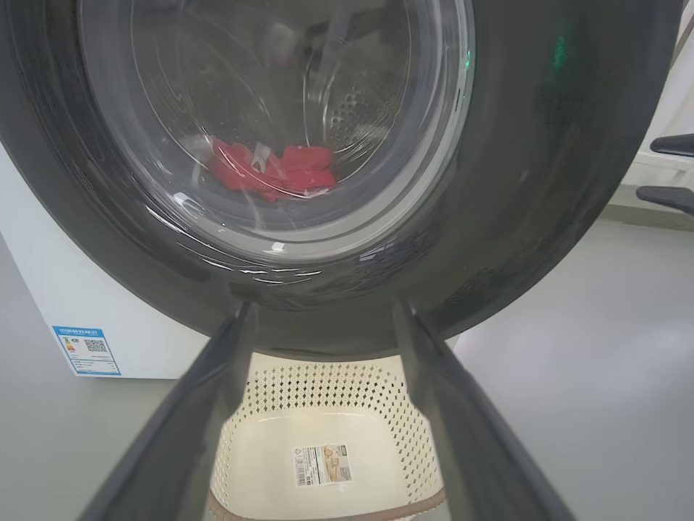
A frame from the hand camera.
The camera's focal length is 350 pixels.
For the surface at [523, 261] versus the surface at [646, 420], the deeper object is the surface at [646, 420].
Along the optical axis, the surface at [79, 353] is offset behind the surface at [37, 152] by 19.8 centimetres.
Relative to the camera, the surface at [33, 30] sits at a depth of 25.9 centimetres.
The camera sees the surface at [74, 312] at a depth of 44.2 centimetres.
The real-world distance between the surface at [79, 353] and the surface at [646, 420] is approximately 100.2 centimetres.
